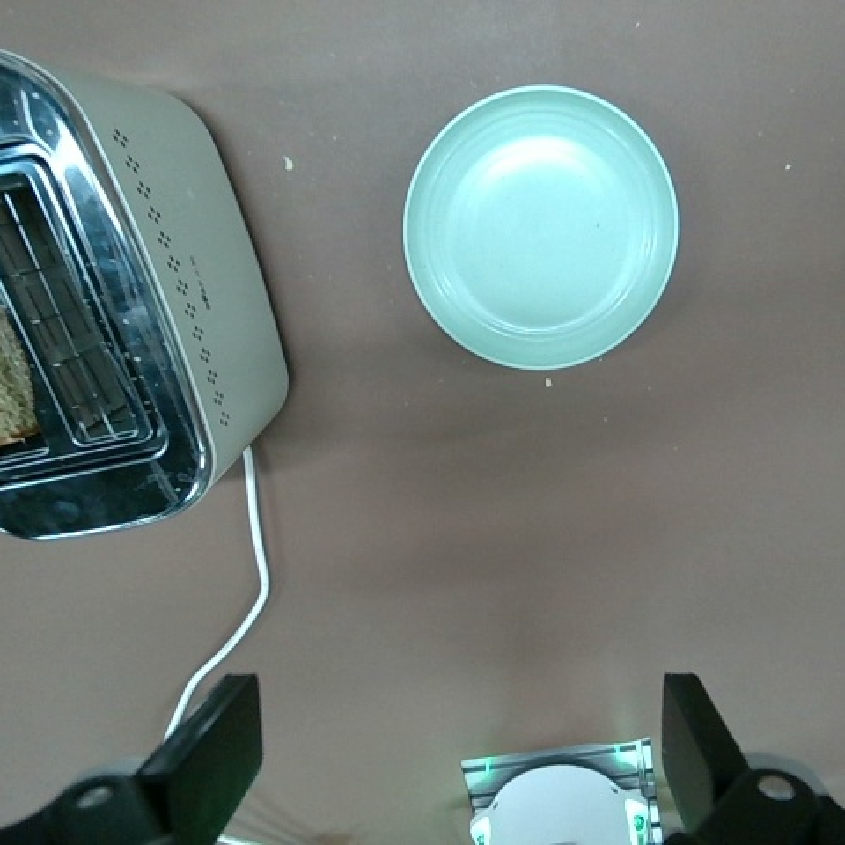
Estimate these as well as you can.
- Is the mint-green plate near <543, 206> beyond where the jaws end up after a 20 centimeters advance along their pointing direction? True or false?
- True
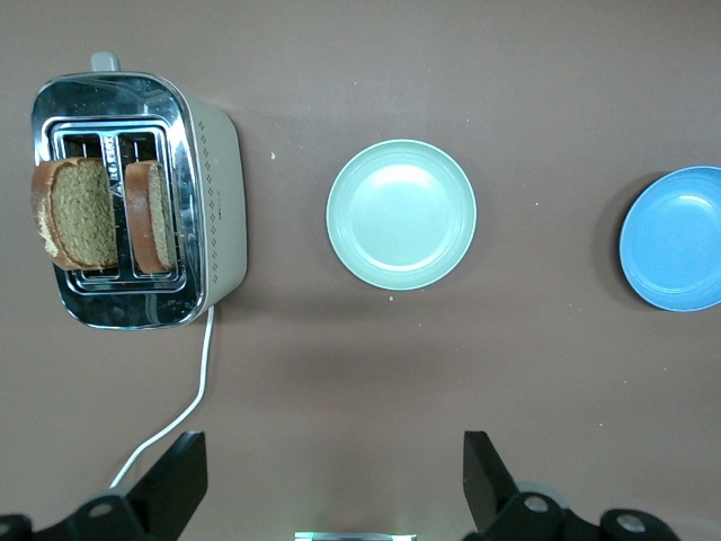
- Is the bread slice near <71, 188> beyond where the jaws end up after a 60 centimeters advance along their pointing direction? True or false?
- False
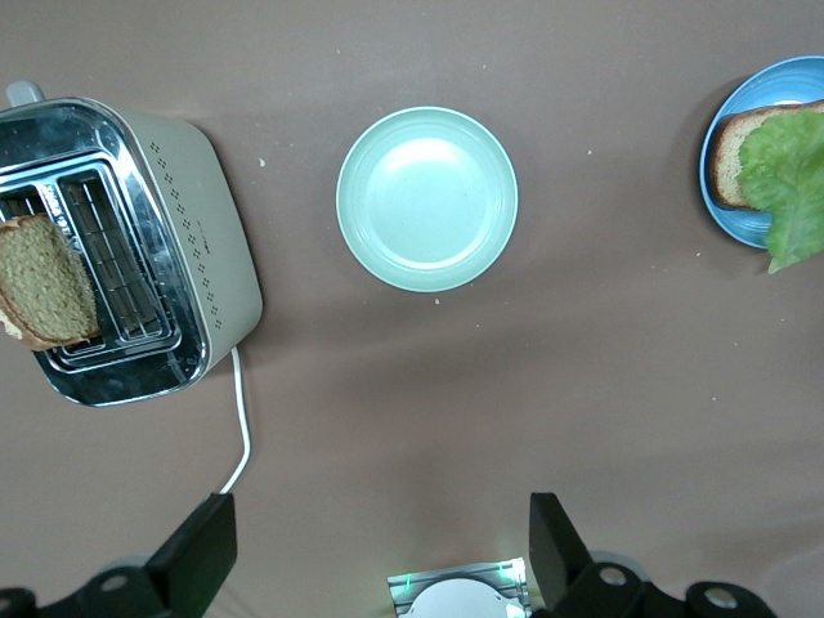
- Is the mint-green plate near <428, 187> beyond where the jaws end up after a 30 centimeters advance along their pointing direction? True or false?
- True
